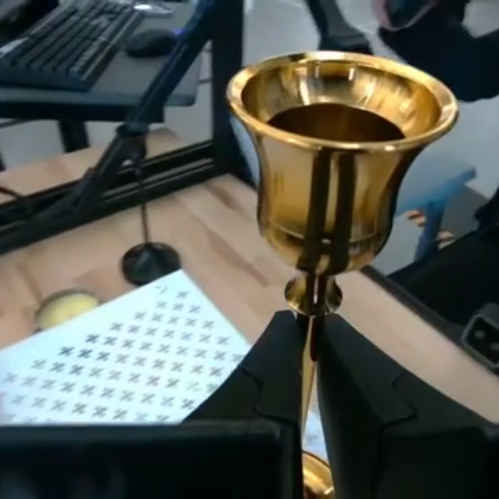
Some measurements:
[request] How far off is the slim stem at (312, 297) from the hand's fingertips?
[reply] approx. 0.6 in
